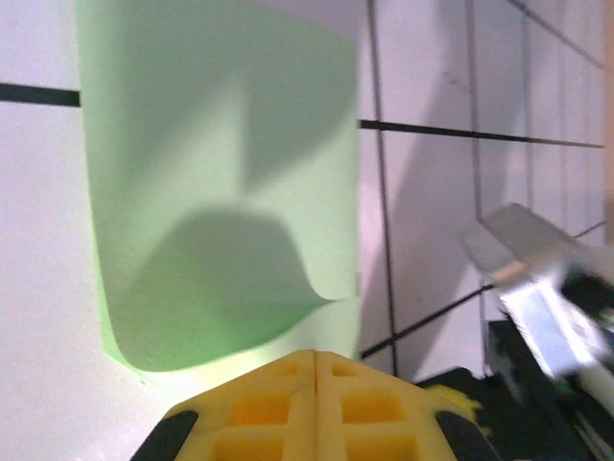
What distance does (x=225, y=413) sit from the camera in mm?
65

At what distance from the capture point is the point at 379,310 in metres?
0.174

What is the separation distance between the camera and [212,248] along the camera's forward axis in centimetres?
11.6

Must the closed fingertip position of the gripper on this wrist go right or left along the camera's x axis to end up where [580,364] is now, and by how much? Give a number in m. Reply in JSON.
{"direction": "right", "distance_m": 0.074}

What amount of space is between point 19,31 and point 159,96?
0.105ft

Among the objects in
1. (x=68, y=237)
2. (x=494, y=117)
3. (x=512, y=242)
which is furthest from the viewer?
(x=494, y=117)

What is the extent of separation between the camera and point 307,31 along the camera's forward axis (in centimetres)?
14.0

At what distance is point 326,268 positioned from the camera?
15.0cm

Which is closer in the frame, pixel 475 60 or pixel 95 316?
pixel 95 316

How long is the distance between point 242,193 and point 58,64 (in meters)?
0.058

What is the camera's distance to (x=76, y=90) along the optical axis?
91 millimetres

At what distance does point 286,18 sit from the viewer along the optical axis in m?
0.134

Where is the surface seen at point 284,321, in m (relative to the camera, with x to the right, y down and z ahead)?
(-0.007, 0.032, 0.136)

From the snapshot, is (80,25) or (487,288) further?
(487,288)

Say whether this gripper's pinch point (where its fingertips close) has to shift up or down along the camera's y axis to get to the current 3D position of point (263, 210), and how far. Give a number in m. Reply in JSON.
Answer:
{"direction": "up", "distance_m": 0.042}

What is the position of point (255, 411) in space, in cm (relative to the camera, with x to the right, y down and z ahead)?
(-1.0, 3.5, 7.3)

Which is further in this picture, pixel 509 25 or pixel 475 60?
pixel 509 25

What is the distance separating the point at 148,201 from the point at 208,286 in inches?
1.22

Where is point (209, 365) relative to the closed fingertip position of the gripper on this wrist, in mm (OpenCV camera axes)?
(-31, 7, 23)

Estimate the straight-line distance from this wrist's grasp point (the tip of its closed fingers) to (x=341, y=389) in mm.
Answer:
23

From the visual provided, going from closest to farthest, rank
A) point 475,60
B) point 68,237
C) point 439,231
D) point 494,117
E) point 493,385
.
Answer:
1. point 68,237
2. point 493,385
3. point 439,231
4. point 475,60
5. point 494,117

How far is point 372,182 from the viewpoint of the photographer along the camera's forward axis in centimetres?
16.9

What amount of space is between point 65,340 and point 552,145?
39.6 centimetres

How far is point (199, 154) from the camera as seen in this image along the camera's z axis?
0.113 m

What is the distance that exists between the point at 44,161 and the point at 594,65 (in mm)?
580

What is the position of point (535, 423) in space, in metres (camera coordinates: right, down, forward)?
(0.076, 0.063, 0.124)

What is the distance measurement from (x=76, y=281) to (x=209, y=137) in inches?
2.12
